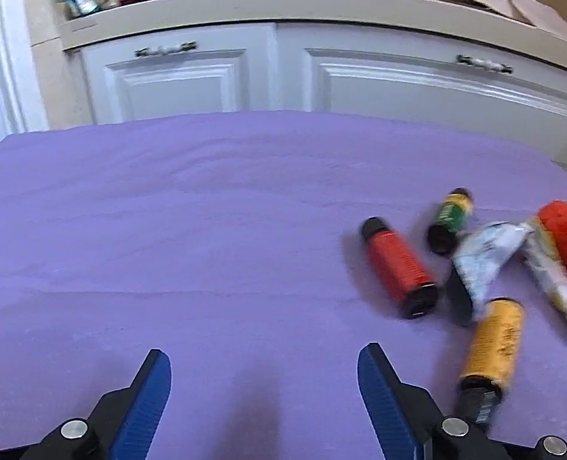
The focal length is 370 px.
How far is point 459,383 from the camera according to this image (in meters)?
0.139

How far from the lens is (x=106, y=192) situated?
0.948 feet

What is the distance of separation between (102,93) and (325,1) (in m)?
0.465

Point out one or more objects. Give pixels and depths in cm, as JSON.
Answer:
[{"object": "red bottle", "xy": [399, 267], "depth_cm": 18.8}, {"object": "green-labelled bottle", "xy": [450, 219], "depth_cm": 22.2}]

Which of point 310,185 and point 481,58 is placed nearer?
point 310,185

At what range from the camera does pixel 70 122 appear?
2.101ft

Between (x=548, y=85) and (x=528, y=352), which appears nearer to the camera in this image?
(x=528, y=352)

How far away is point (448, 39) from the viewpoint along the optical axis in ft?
1.828

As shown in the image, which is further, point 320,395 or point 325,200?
point 325,200

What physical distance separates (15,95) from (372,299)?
62.6 centimetres

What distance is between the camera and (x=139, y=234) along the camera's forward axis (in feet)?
0.788

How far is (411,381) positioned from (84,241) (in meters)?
0.226

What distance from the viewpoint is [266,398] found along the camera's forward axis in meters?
0.145

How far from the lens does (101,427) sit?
0.224 feet

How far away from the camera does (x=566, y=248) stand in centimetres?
18.6

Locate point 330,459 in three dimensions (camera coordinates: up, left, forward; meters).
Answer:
(-0.088, -0.019, 0.122)

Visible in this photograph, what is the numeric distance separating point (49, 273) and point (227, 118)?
276 mm

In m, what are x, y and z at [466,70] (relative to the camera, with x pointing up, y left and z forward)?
(0.309, -0.347, 0.590)
